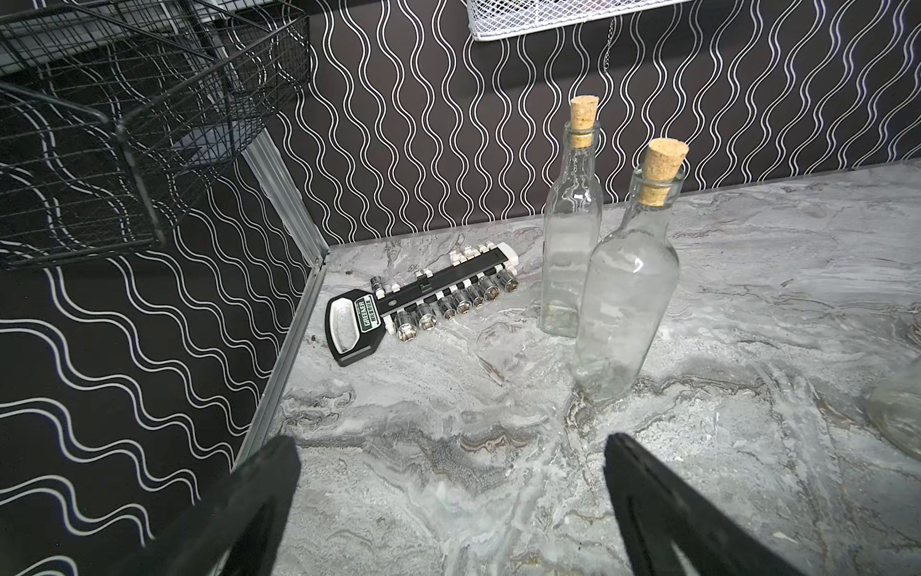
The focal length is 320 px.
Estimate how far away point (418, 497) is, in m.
0.335
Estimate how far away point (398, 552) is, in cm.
30.6
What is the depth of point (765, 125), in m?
0.562
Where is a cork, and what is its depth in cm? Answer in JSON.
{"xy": [667, 150], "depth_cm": 19.8}
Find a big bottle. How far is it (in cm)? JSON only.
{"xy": [573, 198], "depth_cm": 30.9}
